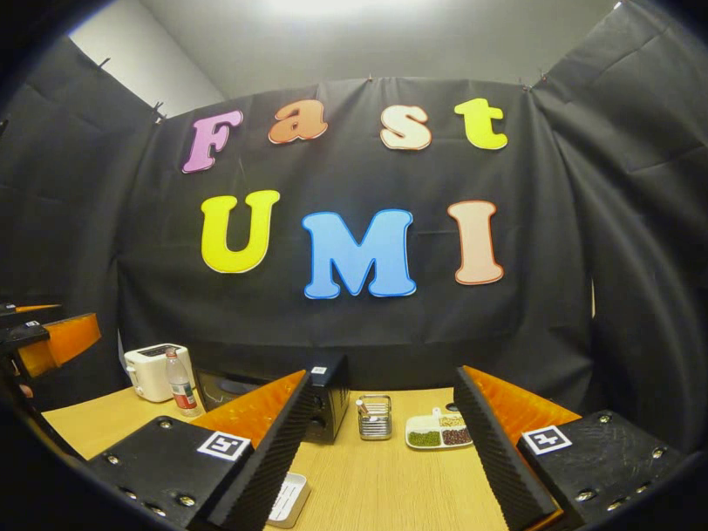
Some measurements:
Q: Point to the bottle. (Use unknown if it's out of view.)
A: x=178, y=382
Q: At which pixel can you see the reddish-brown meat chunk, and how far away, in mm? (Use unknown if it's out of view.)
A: unknown
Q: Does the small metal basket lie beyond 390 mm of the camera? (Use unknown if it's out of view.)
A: yep
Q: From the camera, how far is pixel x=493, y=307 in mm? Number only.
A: 780
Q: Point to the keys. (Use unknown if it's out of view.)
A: unknown
